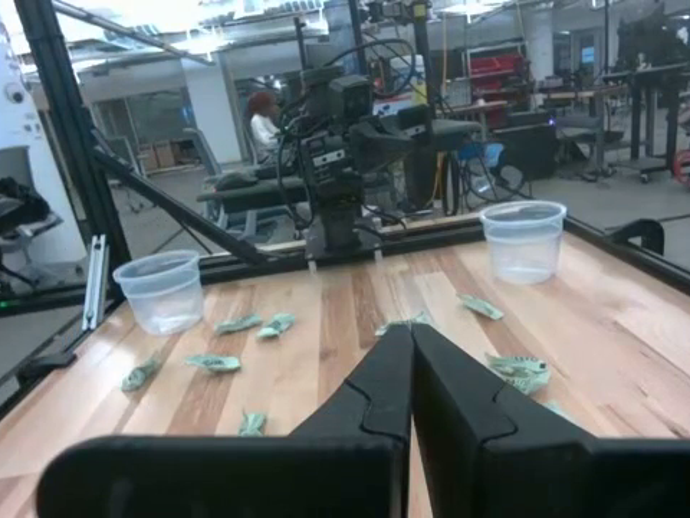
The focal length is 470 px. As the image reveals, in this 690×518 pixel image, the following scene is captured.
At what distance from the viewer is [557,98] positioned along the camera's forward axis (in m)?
3.904

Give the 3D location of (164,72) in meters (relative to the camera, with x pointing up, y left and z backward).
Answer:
(1.559, 1.507, -3.970)

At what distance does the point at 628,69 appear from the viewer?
12.316 feet

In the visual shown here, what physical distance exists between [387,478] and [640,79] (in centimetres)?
470.0

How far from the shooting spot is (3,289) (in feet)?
2.620

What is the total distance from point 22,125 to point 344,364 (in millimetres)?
3599

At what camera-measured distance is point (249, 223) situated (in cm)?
129.7

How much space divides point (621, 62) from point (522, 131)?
1.022 metres

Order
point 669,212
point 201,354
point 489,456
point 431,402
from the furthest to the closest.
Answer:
point 669,212 > point 201,354 > point 431,402 > point 489,456

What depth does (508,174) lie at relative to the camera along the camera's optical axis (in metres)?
3.800

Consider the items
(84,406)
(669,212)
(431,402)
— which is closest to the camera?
(431,402)

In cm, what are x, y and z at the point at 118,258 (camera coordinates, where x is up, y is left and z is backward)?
(0.1, 35.7, -75.2)

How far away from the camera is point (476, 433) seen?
0.060 m

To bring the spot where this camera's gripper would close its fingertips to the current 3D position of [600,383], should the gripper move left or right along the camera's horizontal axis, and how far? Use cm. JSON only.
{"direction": "right", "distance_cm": 19.5}

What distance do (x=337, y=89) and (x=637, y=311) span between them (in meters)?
0.432

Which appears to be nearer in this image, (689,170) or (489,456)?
(489,456)

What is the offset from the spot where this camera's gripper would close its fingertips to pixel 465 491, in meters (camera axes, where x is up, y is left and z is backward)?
(-0.014, -0.002, 0.043)

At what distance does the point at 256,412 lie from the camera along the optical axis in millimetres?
418

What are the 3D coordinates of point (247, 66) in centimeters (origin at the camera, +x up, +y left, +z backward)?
(164.6, 82.9, -404.7)

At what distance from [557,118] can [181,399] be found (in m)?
4.091

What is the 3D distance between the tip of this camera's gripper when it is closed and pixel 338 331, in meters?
0.436

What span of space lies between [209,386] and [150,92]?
410.1 centimetres

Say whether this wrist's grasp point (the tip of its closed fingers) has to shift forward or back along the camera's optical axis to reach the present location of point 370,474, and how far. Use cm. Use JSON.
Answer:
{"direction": "back", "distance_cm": 7.3}

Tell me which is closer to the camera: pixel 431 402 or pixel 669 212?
pixel 431 402

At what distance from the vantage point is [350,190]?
710 mm

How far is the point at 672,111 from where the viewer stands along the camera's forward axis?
3773 millimetres

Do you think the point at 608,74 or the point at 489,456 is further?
the point at 608,74
